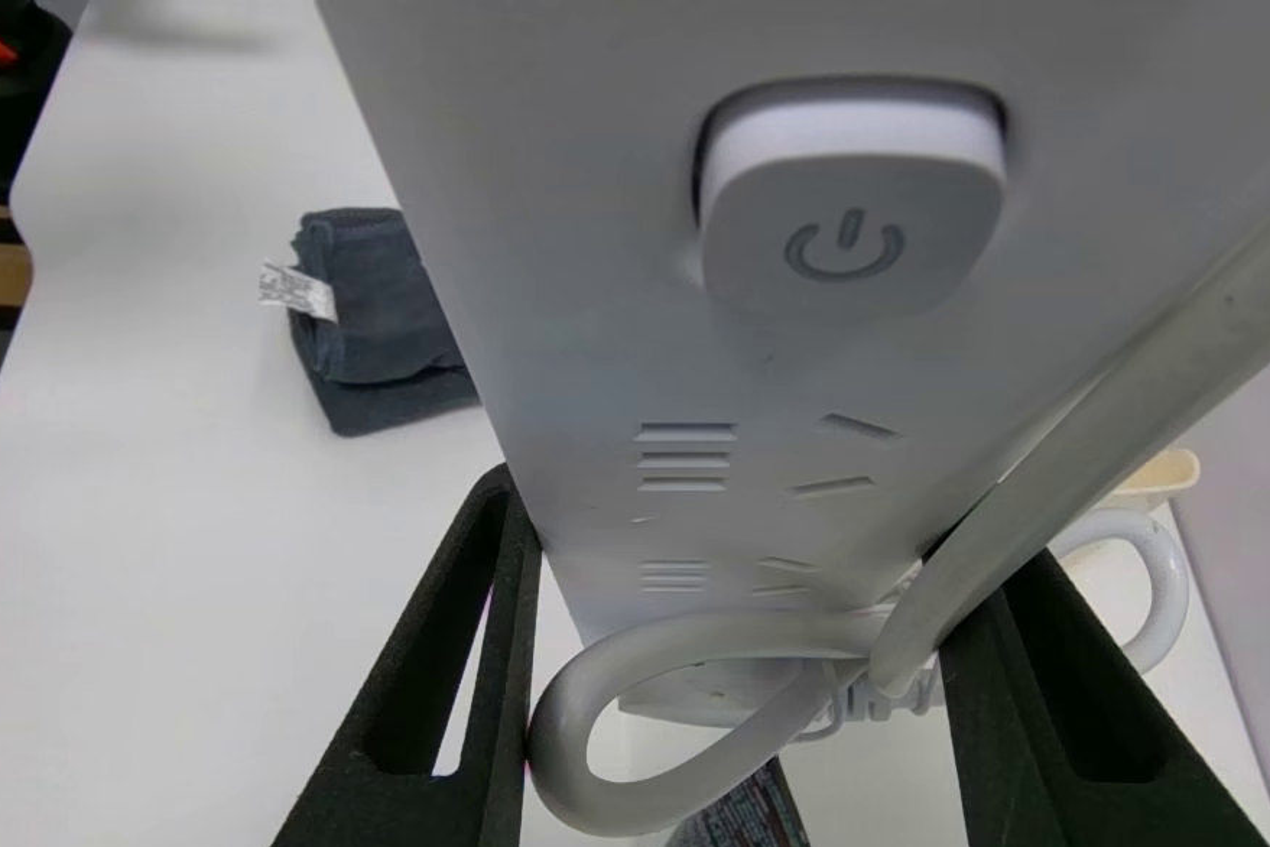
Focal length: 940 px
the rounded power button - width - 0.02m
